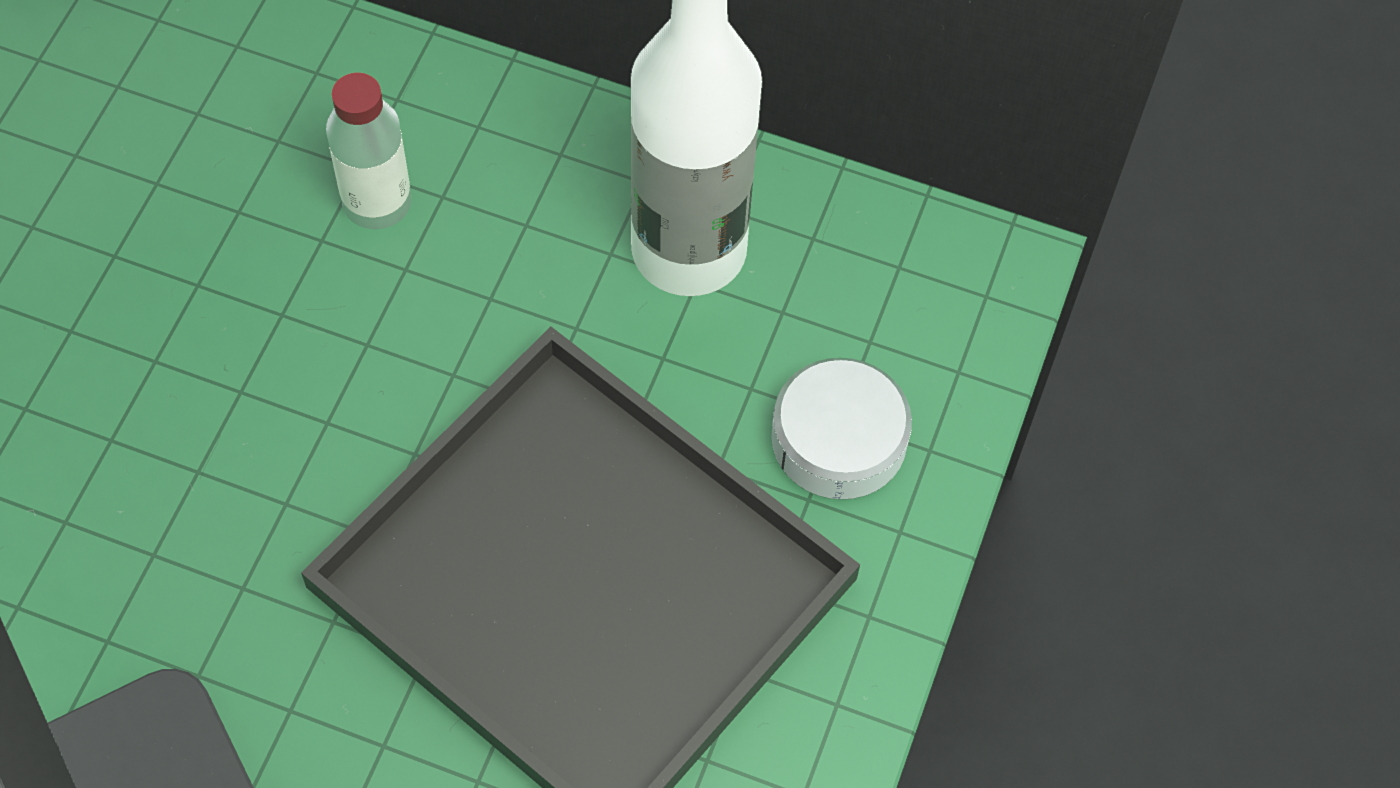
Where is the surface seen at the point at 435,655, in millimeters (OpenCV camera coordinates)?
(-157, 155, 1315)

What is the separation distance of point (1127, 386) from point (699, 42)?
131.9 cm

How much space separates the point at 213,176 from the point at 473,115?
177mm

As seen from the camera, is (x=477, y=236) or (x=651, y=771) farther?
(x=477, y=236)

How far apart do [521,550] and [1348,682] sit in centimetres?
124.3

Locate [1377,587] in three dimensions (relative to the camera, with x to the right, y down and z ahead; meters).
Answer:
(0.716, 0.205, 2.344)

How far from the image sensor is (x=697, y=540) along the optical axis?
1.354 m

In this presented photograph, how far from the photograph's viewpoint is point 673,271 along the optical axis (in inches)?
55.54

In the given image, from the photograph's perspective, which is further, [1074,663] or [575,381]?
[1074,663]

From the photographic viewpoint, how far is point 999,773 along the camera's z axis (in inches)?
88.17

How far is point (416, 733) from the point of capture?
4.252ft

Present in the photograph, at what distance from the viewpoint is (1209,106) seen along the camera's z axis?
262.1 centimetres

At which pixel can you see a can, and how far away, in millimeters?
(841, 428), 1355 millimeters

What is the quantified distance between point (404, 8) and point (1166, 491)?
3.173 ft

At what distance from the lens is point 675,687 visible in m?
1.310

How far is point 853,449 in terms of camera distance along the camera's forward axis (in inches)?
53.11

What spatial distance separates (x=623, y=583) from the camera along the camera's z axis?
1.339 m

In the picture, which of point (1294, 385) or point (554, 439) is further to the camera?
point (1294, 385)
